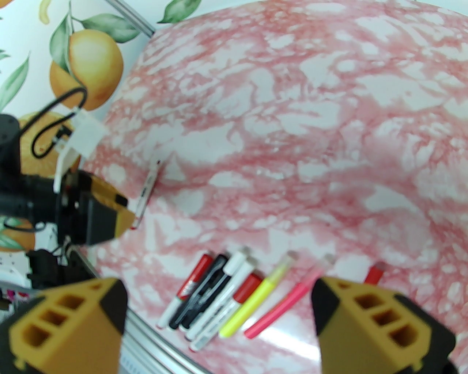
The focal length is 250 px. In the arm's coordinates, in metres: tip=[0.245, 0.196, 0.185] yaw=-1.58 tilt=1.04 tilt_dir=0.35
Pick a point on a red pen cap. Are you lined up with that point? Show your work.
Red pen cap: at (249, 286)
Spot straight below the gripper: (311, 285)
Offset right in the image ~ -0.068 m
Offset up in the image ~ 0.006 m
Image right, in the arm's axes = (cos(yaw), sin(yaw)) = (cos(-1.58), sin(-1.58)) = (-0.009, -1.000)
Image up, in the arm's axes = (-sin(yaw), cos(yaw)) = (1.000, -0.009)
Move = offset right * image right + offset up * image up = -0.068 * (-0.009, -1.000) + 0.006 * (1.000, -0.009) = (0.007, 0.068) m
Target = tip + move = (0.245, 0.196) + (0.007, 0.068) = (0.252, 0.264) m
Length of the move = sqrt(0.007**2 + 0.068**2) = 0.068 m
Lined up (within 0.02 m)? 0.068 >= 0.02, so no
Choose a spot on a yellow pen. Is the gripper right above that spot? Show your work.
Yellow pen: at (272, 281)
Spot straight below the gripper: (311, 285)
Offset right in the image ~ -0.041 m
Offset up in the image ~ 0.011 m
Image right, in the arm's axes = (cos(yaw), sin(yaw)) = (cos(-1.58), sin(-1.58)) = (-0.009, -1.000)
Image up, in the arm's axes = (-sin(yaw), cos(yaw)) = (1.000, -0.009)
Move = offset right * image right + offset up * image up = -0.041 * (-0.009, -1.000) + 0.011 * (1.000, -0.009) = (0.011, 0.041) m
Target = tip + move = (0.245, 0.196) + (0.011, 0.041) = (0.256, 0.237) m
Length of the move = sqrt(0.011**2 + 0.041**2) = 0.042 m
Lined up (within 0.02 m)? 0.042 >= 0.02, so no
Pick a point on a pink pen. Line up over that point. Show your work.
Pink pen: at (296, 292)
Spot straight below the gripper: (311, 285)
Offset right in the image ~ -0.013 m
Offset up in the image ~ -0.005 m
Image right, in the arm's axes = (cos(yaw), sin(yaw)) = (cos(-1.58), sin(-1.58)) = (-0.009, -1.000)
Image up, in the arm's axes = (-sin(yaw), cos(yaw)) = (1.000, -0.009)
Move = offset right * image right + offset up * image up = -0.013 * (-0.009, -1.000) + (-0.005) * (1.000, -0.009) = (-0.005, 0.013) m
Target = tip + move = (0.245, 0.196) + (-0.005, 0.013) = (0.240, 0.209) m
Length of the move = sqrt((-0.005)**2 + 0.013**2) = 0.014 m
Lined up before the move (within 0.02 m)? 0.014 < 0.02, so yes
